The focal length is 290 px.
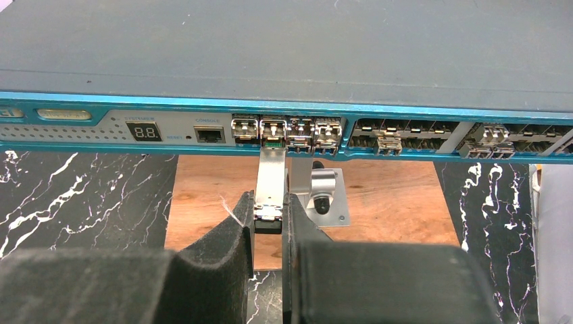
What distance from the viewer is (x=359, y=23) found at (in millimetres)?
196

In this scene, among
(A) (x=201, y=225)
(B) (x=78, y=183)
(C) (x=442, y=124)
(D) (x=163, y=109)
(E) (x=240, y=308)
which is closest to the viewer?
(E) (x=240, y=308)

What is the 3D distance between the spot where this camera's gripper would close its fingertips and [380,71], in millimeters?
95

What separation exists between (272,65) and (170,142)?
0.073m

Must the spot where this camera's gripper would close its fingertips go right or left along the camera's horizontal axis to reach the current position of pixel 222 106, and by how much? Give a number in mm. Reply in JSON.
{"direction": "left", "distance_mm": 23}

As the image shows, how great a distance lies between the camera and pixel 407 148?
17.6cm

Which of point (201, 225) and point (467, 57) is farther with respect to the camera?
point (201, 225)

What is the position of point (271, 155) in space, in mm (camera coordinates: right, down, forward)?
(-8, -5, 151)

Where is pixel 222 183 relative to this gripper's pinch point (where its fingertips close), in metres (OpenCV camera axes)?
(-0.093, 0.012, 0.313)

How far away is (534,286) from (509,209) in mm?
123

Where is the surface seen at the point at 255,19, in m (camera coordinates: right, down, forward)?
(-0.020, -0.095, 0.191)

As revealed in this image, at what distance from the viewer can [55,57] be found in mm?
156

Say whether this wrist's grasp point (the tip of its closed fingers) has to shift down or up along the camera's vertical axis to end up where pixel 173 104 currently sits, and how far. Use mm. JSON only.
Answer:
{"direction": "up", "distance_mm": 47}

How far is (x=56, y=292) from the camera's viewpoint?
31 millimetres

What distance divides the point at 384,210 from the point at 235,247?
425 millimetres

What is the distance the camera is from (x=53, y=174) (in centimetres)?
45.7

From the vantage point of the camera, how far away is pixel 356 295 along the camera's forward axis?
30 millimetres

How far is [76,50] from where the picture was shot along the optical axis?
0.160 m

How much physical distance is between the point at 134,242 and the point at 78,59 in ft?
1.080

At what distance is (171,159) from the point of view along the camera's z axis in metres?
0.489

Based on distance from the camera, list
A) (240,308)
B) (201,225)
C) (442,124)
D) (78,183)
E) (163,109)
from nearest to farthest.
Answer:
1. (240,308)
2. (163,109)
3. (442,124)
4. (201,225)
5. (78,183)

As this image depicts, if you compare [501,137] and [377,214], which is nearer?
[501,137]

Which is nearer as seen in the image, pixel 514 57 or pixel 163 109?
pixel 163 109

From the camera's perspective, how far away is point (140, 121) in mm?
154

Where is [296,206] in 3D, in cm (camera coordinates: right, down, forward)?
(0.4, 1.7, 12.0)

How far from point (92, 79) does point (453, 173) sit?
552mm

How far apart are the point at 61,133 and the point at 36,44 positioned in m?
0.053
